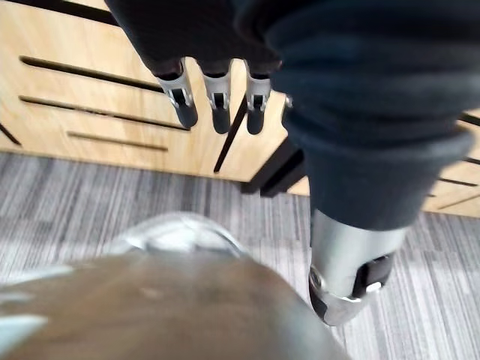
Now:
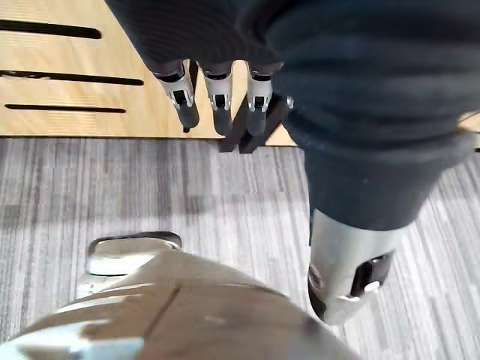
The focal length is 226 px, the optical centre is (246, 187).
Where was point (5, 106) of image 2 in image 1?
[66, 132]
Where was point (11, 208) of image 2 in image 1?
[44, 223]
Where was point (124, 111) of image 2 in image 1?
[167, 150]
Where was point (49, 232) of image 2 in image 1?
[73, 252]
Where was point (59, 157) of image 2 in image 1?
[97, 182]
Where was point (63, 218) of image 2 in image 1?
[88, 240]
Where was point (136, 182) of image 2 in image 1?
[161, 213]
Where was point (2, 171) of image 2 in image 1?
[44, 187]
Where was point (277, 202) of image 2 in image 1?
[292, 250]
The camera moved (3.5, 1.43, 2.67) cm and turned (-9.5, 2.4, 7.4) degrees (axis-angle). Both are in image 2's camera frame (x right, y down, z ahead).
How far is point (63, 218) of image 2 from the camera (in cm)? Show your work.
Match in image 1: (88, 240)
Lens distortion: small
With the camera's turn undone = (88, 240) rotated by (9.5, -2.4, -7.4) degrees = (85, 223)
Shift in x = 85 - 63 = 22 px
Pixels from centre = 85 - 246 = -161 px
Depth = (focal length × move right - pixels from centre × move ahead) / shift = (226 × 3.5 - (-161) × 2.67) / 22 = (791 - (-429.87)) / 22 = 1220.87 / 22 = 55.5 cm
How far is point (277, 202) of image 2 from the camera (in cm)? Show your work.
Match in image 1: (292, 250)
Lens distortion: small
With the camera's turn undone = (292, 250) rotated by (9.5, -2.4, -7.4) degrees = (286, 205)
Shift in x = 286 - 277 = 9 px, too small to triangulate
Depth by eye ≈ 73.9 cm
